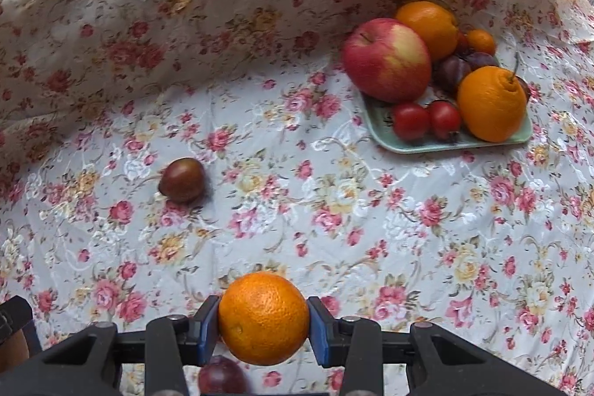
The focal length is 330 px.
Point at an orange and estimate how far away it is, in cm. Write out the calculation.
Location: (263, 313)
Opposite edges: (225, 344), (300, 292)
Span in pixels = √((300 - 225)² + (344 - 292)²) = 91 px
True span ≈ 3.3 cm
Depth = focal length × true span / span in pixels = 330 × 3.3 / 91 = 12.0 cm
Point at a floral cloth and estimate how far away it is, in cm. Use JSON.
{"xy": [56, 81], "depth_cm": 25.8}
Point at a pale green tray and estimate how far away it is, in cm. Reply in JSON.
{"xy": [379, 121], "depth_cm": 26.4}
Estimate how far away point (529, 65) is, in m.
0.269
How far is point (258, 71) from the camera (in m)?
0.297
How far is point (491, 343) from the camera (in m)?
0.203
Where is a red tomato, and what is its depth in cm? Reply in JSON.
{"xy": [411, 119], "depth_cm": 23.6}
